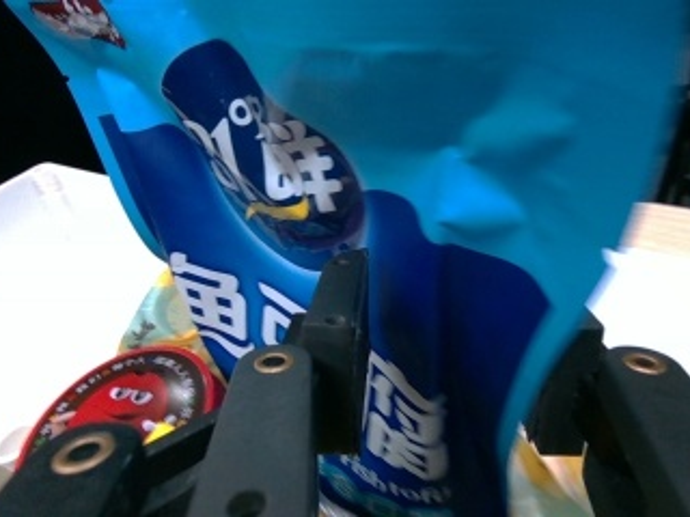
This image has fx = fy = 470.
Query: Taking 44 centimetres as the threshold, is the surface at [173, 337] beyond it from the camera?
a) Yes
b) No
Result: b
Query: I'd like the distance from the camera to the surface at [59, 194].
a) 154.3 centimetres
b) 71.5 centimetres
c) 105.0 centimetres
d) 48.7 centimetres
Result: d
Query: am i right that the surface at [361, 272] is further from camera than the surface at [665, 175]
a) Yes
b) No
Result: b
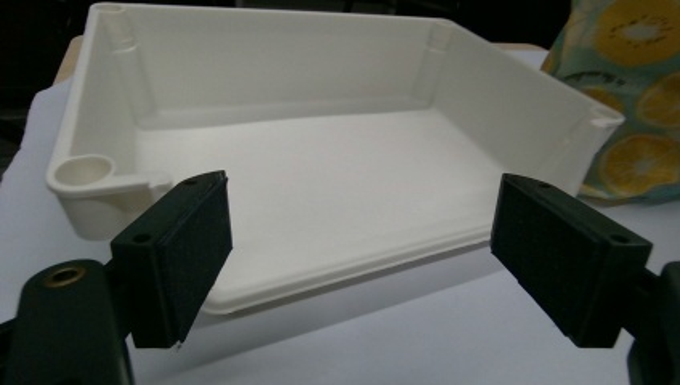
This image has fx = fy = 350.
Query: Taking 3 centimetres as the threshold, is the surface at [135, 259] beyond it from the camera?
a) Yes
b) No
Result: a
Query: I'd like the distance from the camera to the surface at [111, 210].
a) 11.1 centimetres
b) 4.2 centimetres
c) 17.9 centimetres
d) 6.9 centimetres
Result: a
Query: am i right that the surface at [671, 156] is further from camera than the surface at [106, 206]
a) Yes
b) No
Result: a
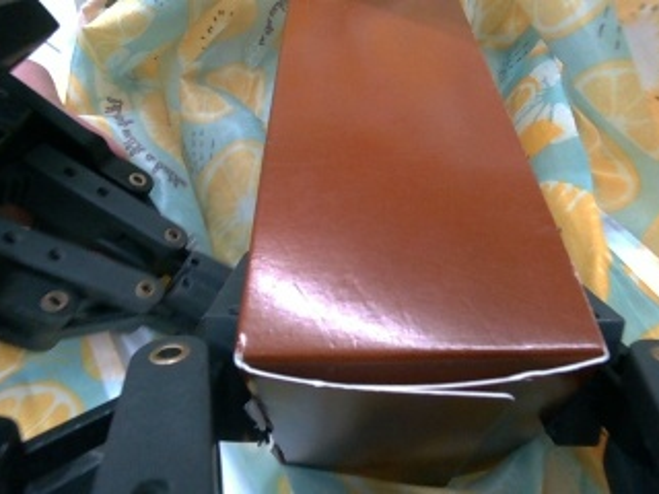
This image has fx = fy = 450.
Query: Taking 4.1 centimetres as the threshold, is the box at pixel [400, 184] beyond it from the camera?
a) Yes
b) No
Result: a
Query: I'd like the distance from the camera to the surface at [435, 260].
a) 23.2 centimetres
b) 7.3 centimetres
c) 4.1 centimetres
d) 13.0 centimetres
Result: b
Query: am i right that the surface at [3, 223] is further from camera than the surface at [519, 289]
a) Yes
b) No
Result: a
